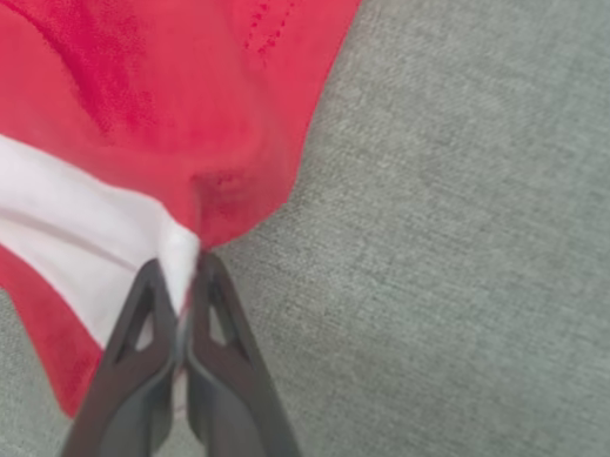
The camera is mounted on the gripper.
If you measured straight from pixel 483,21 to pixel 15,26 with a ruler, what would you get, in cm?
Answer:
It comes to 10.3 centimeters.
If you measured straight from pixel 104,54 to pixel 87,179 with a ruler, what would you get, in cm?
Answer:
It comes to 2.8 centimeters.
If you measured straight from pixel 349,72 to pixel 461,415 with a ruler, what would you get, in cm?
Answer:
It comes to 7.6 centimeters.
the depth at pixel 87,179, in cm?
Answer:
12.1 centimeters or so.
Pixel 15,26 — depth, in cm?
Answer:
Approximately 12.2 centimeters.
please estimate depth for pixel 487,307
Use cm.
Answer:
Looks like 13.1 centimeters.
